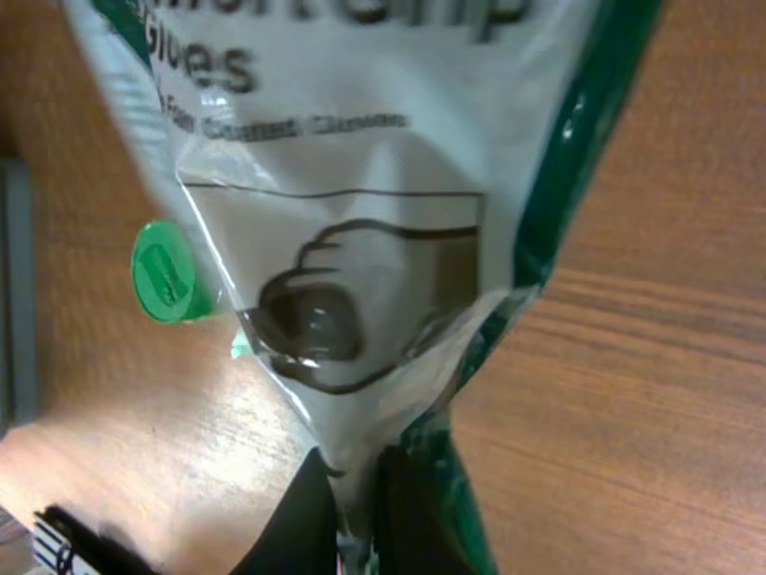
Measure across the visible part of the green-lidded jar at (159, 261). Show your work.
Actual size ≈ 6.8 cm
Edge pixels: (145, 227), (184, 322)
Apparent size = √((184 - 145)² + (322 - 227)²) = 103 px
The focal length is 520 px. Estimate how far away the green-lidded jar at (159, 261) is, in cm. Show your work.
Distance = focal length · actual size / apparent size = 520 · 6.8 / 103 = 34.3 cm
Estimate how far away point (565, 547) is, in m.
0.277
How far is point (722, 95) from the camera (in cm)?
22.5
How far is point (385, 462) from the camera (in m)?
0.084
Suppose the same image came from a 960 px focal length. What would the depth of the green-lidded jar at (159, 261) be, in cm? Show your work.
Distance = focal length · actual size / apparent size = 960 · 6.8 / 103 = 63.4 cm
